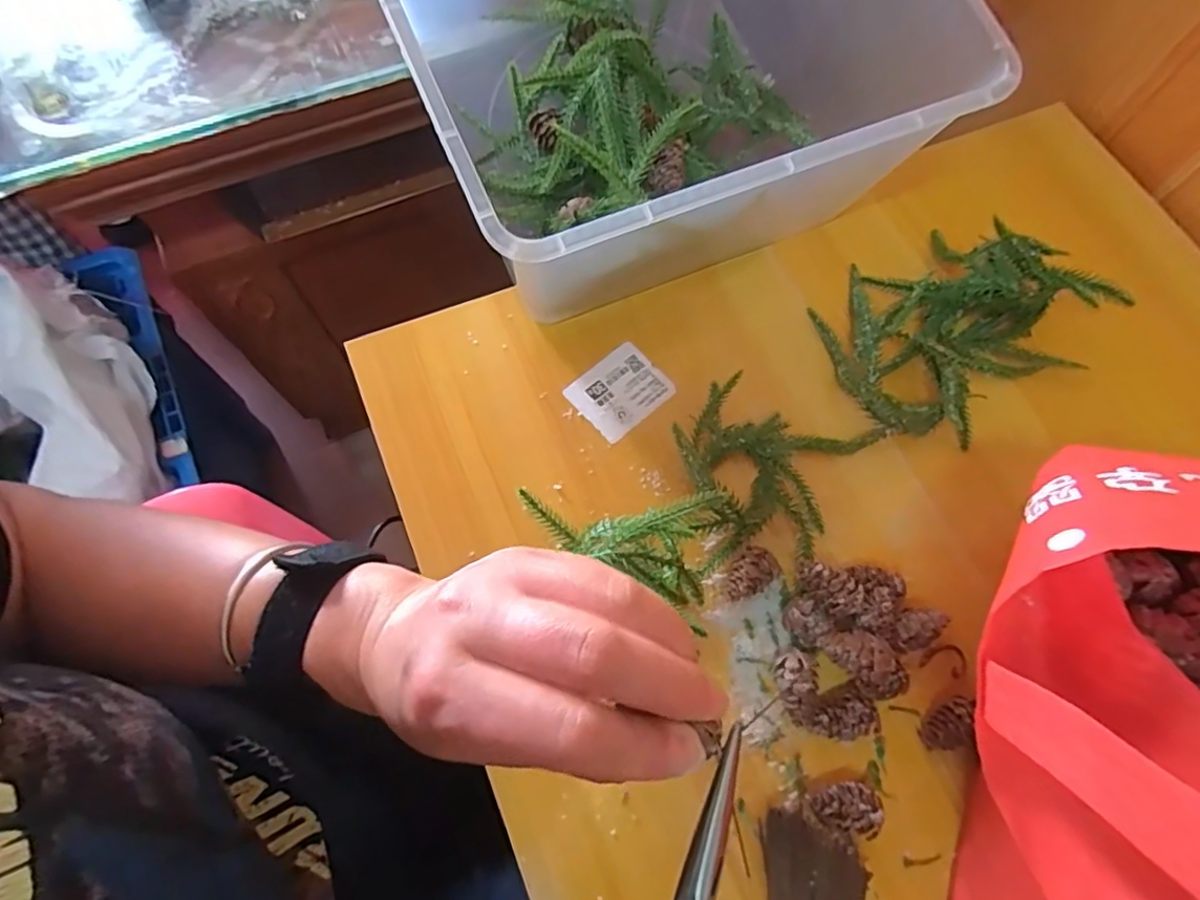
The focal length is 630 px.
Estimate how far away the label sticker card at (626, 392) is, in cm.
40.1
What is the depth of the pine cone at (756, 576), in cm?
35.0
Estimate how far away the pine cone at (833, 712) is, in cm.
32.6
